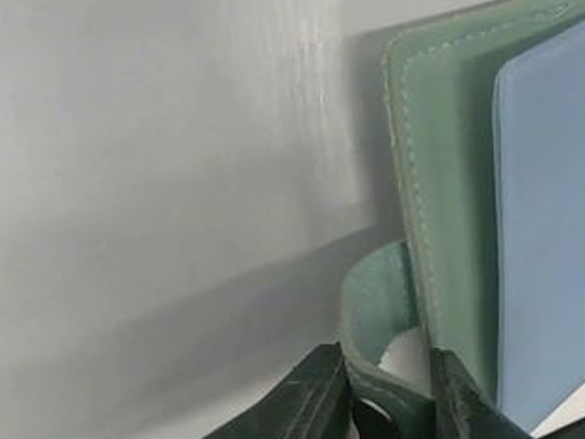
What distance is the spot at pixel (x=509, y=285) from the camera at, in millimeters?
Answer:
151
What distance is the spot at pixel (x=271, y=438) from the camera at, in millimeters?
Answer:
93
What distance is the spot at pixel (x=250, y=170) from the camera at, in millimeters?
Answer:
145
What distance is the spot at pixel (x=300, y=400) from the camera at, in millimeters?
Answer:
107
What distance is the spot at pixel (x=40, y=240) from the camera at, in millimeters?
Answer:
137
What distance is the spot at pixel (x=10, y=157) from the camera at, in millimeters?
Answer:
130
